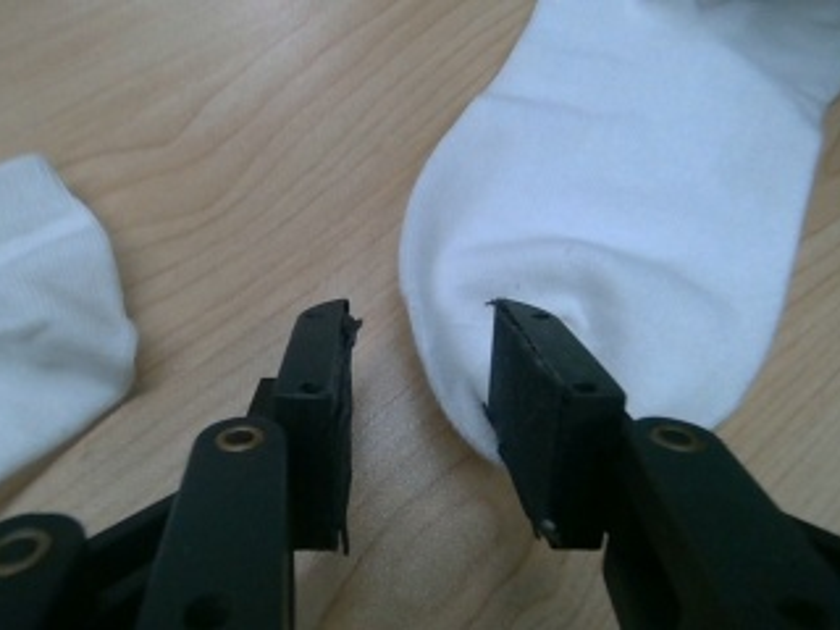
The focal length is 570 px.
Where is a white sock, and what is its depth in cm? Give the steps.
Pixel: (607, 203)
Edge pixels: (447, 139), (792, 267)
Span in the image = √((792 - 447)² + (267 - 139)²) = 368 px
True span ≈ 8.2 cm
Distance from the camera = focal length × true span / span in the image = 570 × 8.2 / 368 = 12.7 cm
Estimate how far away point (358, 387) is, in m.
0.117
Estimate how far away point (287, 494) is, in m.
0.062
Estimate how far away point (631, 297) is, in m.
0.101
